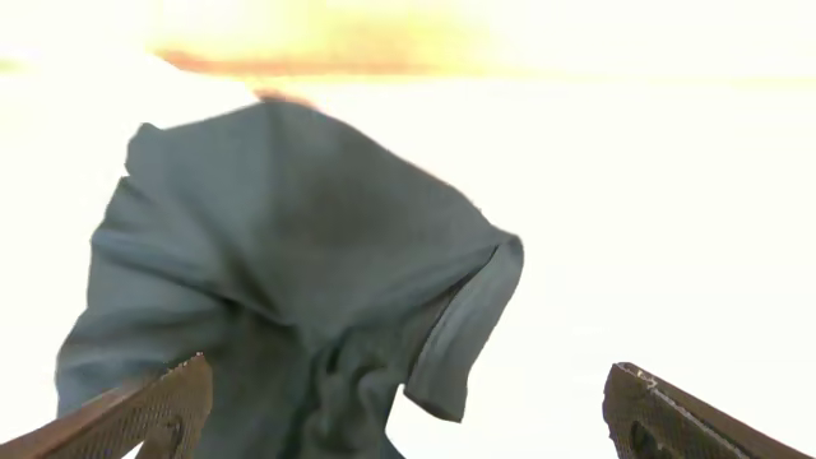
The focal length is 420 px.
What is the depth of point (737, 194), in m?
0.295
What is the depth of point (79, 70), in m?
0.320
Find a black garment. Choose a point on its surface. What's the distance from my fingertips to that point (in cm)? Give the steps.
Where the fingertips would meet: pixel (405, 377), depth ≈ 9.5 cm
Black garment: pixel (296, 260), depth ≈ 19.5 cm
Ahead = object depth - fingertip depth = 19.5 - 9.5 = 10.0 cm
Right of the fingertips ≈ -5.2 cm
Down from the fingertips ≈ -1.9 cm
Distance = √(ahead² + right² + down²) = √(10.0² + (-5.2)² + (-1.9)²) = 11.4 cm
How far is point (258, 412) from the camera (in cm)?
18.6
